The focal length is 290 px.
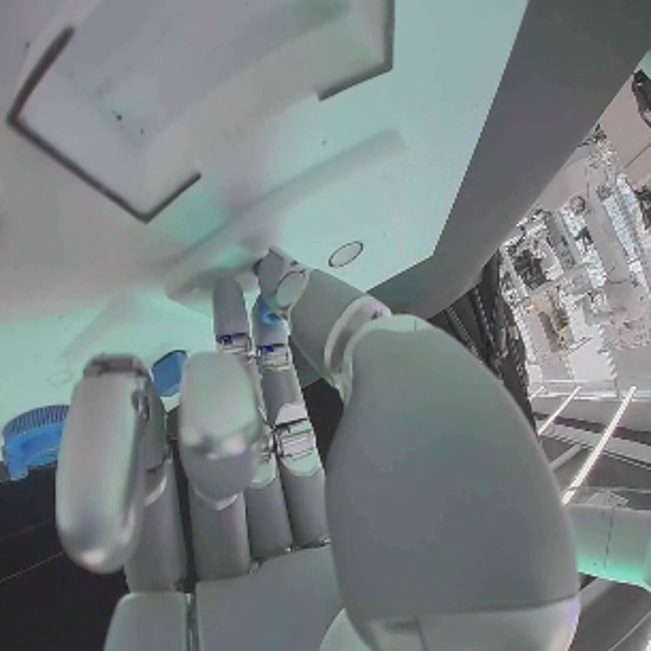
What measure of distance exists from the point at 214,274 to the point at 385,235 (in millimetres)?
105

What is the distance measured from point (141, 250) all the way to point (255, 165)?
0.045 metres

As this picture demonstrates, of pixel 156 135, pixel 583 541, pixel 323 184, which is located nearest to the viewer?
pixel 156 135

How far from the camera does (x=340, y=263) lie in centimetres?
17.4

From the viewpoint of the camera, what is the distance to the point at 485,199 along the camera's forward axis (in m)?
0.195

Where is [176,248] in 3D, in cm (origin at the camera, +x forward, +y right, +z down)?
(9.7, -5.4, -2.4)

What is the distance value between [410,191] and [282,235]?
7.1 cm

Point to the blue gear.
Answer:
(35, 436)

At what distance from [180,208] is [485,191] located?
19.3 cm

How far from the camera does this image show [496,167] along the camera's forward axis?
0.158 meters

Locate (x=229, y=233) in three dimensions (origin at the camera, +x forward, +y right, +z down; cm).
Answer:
(10.5, -3.6, -2.8)

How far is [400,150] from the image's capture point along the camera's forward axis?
11.3 centimetres

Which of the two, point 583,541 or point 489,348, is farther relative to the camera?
point 489,348

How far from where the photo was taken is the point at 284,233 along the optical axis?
0.122 meters

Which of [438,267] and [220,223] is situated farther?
[438,267]

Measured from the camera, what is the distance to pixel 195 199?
0.274ft

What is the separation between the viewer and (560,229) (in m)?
2.440

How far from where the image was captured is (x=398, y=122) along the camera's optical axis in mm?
98
